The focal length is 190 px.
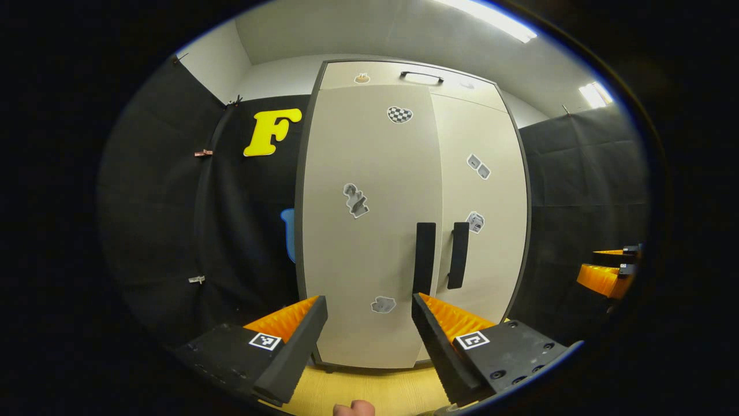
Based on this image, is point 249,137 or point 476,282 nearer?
point 476,282

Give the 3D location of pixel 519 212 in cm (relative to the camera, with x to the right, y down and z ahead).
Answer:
(36.3, 0.5, 33.5)

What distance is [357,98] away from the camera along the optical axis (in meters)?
0.330

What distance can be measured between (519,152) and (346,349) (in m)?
0.690

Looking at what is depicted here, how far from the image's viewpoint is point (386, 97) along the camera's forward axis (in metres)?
0.323

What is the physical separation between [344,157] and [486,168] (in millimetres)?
309

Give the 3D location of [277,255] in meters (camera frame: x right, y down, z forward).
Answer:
(-0.455, 0.252, 0.830)

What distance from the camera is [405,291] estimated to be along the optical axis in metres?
0.303

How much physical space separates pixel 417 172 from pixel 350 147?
0.437 ft

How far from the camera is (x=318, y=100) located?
0.343 metres

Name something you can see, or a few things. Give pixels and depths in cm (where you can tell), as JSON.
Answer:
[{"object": "pale cabinet", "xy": [369, 190], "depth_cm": 31.7}, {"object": "wooden table", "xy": [392, 390]}]

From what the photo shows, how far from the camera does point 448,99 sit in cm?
35.6

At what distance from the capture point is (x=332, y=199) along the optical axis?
32.3cm

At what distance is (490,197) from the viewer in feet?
1.110

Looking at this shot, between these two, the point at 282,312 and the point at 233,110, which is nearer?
the point at 282,312

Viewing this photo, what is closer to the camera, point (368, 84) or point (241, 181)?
point (368, 84)

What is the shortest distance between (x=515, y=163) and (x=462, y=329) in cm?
46.4

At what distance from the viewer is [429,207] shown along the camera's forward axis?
0.305 metres
